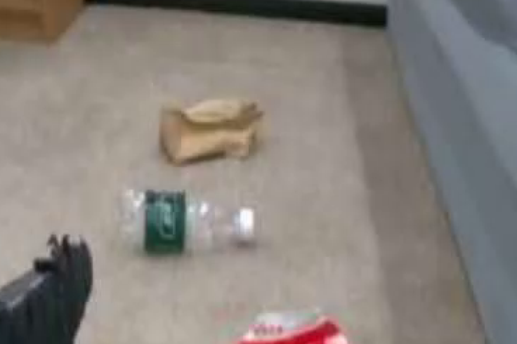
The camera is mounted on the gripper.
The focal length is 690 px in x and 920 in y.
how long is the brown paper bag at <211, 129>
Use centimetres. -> I make the brown paper bag at <211, 129> about 17.5 centimeters.
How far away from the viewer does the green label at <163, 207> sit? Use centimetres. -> Roughly 90.7 centimeters from the viewpoint.
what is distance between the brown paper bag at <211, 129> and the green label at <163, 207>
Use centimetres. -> Close to 29.0 centimeters.
